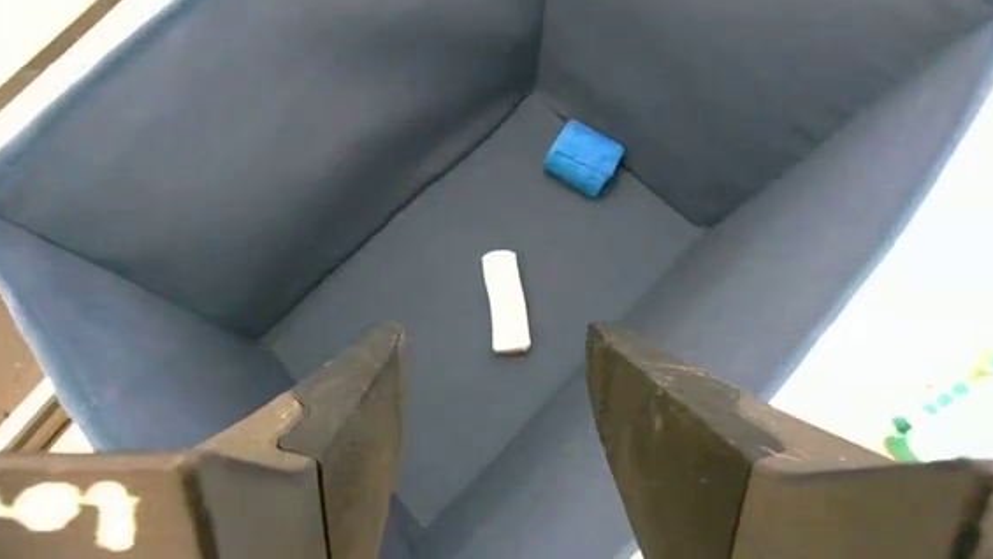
### Which has less clearance from the photo's top edge, the blue block at (584, 155) or the white tube?
The blue block

### Sorting the white tube and the blue block at (584, 155) by pixel row counted from the top, largest first, which ends up first in the list: the blue block at (584, 155) or the white tube?
The white tube

